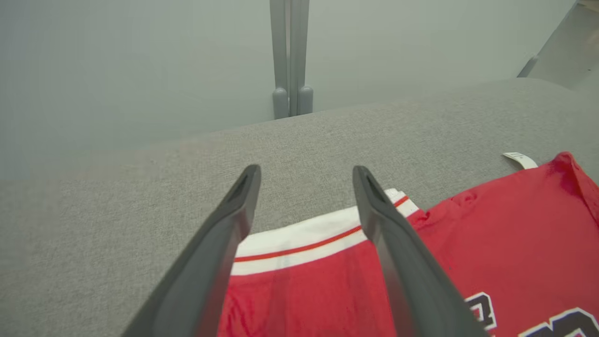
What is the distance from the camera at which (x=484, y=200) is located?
220 mm

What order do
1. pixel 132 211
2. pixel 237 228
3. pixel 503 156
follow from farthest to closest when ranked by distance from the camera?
pixel 503 156
pixel 132 211
pixel 237 228

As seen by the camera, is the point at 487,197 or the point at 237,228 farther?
the point at 487,197

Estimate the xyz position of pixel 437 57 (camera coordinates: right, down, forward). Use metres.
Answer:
(0.405, -0.303, 0.659)

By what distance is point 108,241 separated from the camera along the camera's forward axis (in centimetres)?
19.3

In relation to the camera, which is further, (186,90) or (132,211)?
(186,90)

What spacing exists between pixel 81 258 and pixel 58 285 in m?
0.02

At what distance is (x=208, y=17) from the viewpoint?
0.43 meters

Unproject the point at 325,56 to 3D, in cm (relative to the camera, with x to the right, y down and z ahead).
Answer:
(6.4, -25.3, 55.4)

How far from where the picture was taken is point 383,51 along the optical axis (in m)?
0.59

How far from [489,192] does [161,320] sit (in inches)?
11.24

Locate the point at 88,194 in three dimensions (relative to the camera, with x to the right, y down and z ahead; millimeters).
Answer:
(-218, 35, 229)

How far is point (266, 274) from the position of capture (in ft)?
0.54

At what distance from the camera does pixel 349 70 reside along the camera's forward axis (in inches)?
23.74

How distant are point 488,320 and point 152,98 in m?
0.63

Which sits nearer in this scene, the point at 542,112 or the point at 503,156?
the point at 503,156

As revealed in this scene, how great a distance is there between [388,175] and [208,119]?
492 millimetres

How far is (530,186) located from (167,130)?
67.8 cm

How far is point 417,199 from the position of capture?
0.23m

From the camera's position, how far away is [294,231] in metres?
0.18

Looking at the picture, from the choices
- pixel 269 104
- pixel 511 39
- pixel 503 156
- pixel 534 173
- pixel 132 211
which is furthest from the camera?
pixel 511 39

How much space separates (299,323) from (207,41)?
0.50 m

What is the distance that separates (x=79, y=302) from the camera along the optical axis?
16.1cm
